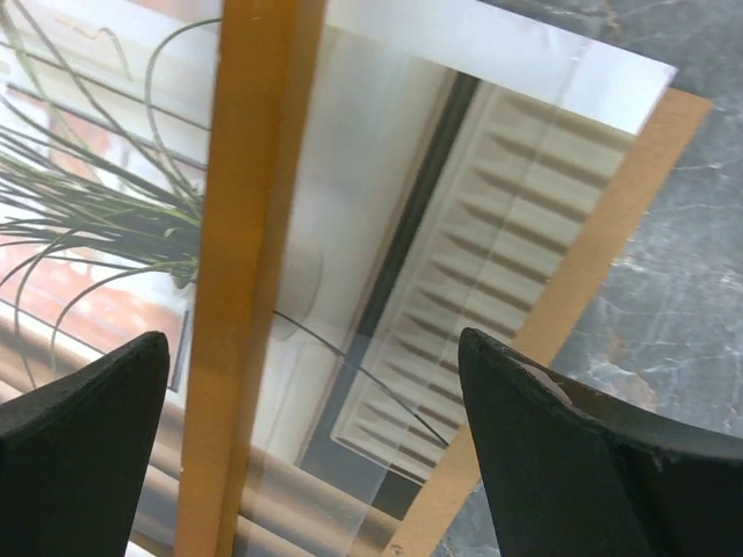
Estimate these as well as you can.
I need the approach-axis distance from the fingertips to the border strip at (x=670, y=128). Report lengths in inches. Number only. 0.9
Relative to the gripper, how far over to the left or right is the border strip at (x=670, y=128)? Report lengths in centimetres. right by 8.7
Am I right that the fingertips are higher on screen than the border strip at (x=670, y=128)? no
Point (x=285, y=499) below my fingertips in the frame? yes
